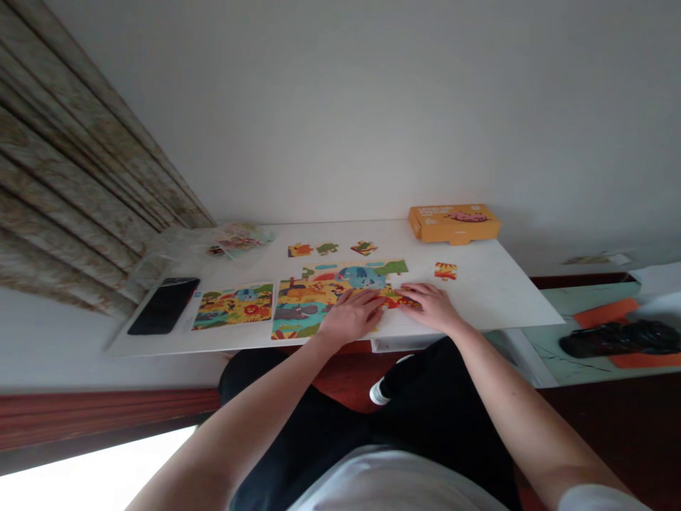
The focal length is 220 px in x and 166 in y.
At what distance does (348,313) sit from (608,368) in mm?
812

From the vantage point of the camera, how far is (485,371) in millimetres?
325

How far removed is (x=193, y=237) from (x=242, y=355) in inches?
17.32

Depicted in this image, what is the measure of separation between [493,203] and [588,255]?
0.751 meters

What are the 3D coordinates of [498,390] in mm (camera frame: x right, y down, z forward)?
(233, 265, 303)

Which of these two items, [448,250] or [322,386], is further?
[322,386]

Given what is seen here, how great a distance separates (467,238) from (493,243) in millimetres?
75

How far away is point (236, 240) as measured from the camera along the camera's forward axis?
2.037 ft

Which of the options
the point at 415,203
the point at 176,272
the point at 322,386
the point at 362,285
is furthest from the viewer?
the point at 322,386

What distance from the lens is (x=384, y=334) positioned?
1.402 feet

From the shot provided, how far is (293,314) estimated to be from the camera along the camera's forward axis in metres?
0.476

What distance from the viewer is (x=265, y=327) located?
46.1cm

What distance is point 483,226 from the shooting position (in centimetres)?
58.9

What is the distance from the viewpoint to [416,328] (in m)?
0.442

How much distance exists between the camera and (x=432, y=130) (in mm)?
641

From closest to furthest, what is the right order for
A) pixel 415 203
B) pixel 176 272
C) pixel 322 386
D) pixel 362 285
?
1. pixel 362 285
2. pixel 176 272
3. pixel 415 203
4. pixel 322 386

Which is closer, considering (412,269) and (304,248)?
(412,269)

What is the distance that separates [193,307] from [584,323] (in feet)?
3.677

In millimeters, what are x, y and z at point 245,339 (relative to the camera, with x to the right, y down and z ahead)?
(-179, 216, 442)

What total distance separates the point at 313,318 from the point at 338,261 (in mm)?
198

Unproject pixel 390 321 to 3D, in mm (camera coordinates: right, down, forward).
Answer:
(107, 183, 453)

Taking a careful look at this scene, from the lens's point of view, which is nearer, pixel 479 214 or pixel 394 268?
pixel 394 268

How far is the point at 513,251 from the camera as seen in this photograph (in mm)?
952
